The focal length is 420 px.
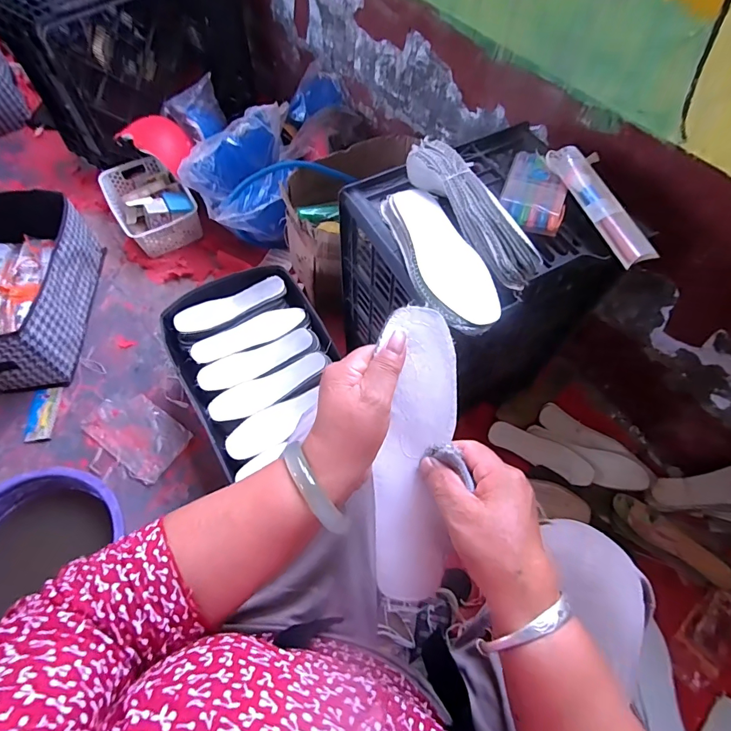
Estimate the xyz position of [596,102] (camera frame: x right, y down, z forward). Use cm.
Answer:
(35.6, -40.5, 64.2)

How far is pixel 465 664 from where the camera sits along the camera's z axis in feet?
1.294

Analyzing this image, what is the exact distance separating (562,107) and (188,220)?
91.1 cm

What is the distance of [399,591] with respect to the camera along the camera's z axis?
327 millimetres

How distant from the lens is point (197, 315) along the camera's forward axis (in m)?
0.861

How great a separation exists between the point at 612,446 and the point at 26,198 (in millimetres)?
1559

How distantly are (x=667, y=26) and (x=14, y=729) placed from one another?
2.875 ft

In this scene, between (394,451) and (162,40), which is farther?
(162,40)

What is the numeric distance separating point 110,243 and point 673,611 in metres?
1.574

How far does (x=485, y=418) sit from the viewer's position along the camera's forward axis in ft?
2.983

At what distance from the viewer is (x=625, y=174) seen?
664mm

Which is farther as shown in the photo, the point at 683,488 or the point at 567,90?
the point at 683,488

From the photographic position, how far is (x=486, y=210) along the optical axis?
1.581 ft

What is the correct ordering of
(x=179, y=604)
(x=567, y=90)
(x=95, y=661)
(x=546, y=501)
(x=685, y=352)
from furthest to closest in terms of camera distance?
1. (x=546, y=501)
2. (x=685, y=352)
3. (x=567, y=90)
4. (x=179, y=604)
5. (x=95, y=661)

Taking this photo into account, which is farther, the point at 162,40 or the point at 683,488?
the point at 162,40

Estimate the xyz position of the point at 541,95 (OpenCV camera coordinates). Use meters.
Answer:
(0.300, -0.460, 0.709)

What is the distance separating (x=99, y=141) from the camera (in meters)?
1.143

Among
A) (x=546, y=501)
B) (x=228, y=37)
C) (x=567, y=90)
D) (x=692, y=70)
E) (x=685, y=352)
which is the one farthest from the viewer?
(x=228, y=37)

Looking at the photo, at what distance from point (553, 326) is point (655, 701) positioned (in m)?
0.650

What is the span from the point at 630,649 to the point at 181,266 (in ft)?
3.838

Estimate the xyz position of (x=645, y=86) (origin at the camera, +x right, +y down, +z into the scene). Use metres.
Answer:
(0.393, -0.392, 0.584)

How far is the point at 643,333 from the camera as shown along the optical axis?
79.4 cm

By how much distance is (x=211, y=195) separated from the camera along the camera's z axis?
987 millimetres
